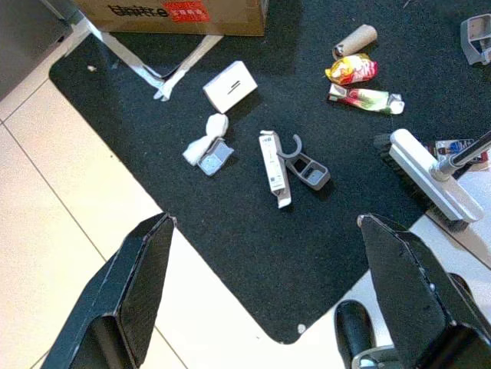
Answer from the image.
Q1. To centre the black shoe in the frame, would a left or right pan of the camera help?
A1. right

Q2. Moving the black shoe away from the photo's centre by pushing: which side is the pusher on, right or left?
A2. left

